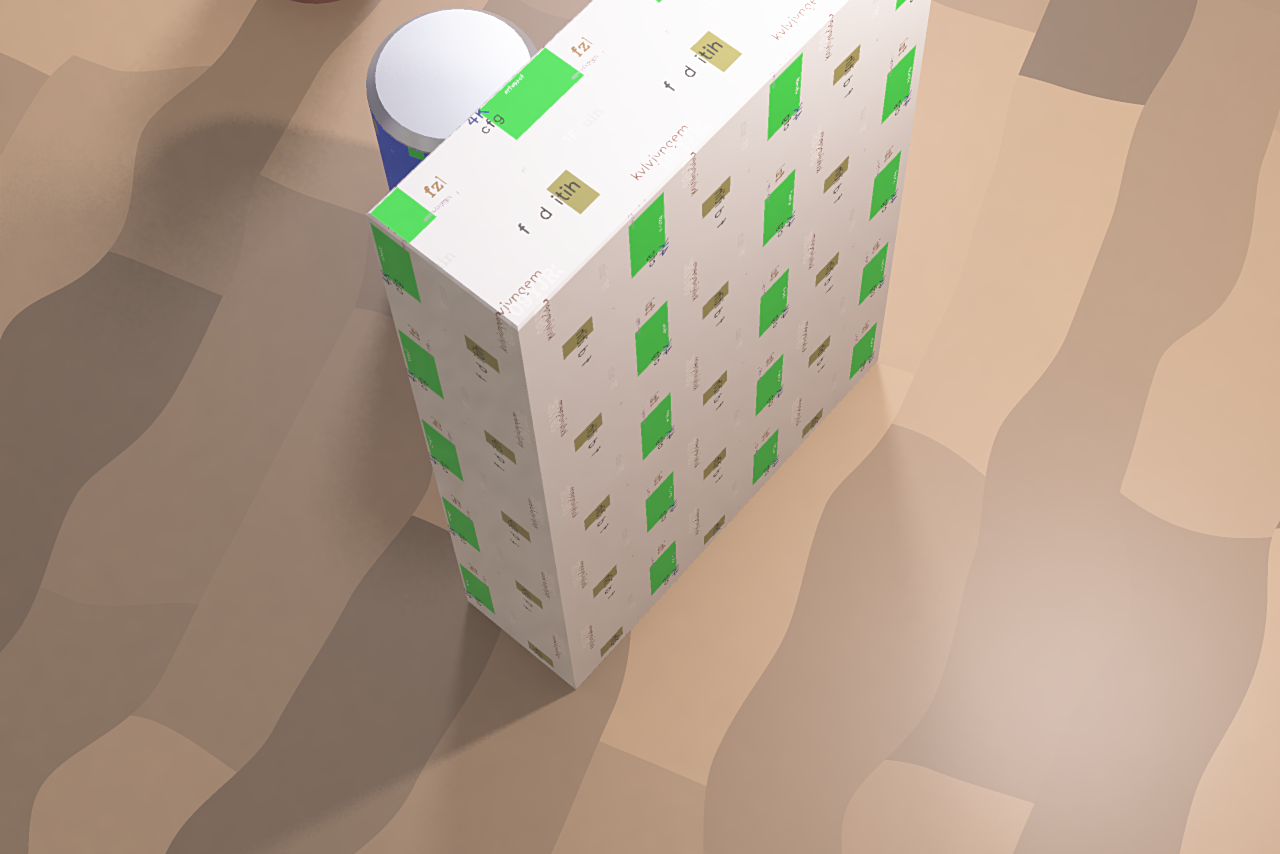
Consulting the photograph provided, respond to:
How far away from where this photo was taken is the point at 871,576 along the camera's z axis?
856 millimetres

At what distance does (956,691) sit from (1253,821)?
11.7 cm

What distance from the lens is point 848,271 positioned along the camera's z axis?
789 mm

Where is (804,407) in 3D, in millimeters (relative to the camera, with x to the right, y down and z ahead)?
(63, -8, 852)

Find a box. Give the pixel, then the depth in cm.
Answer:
[645, 290], 64.0 cm

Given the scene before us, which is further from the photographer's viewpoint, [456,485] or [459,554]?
[459,554]

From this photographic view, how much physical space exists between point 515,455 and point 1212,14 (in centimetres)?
45.7

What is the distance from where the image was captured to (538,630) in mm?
811

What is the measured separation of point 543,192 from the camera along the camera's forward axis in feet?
1.973

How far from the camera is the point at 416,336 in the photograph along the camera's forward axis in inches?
25.60

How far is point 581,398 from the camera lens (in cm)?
65.2

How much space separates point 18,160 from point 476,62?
24.7cm

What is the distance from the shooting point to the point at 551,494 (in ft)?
2.239

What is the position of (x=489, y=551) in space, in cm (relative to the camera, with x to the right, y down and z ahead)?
(-5.3, 4.4, 77.6)

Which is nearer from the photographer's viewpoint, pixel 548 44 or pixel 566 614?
pixel 548 44

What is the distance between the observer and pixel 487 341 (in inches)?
23.93

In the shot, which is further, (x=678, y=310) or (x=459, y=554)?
(x=459, y=554)

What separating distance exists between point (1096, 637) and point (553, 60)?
34.9cm
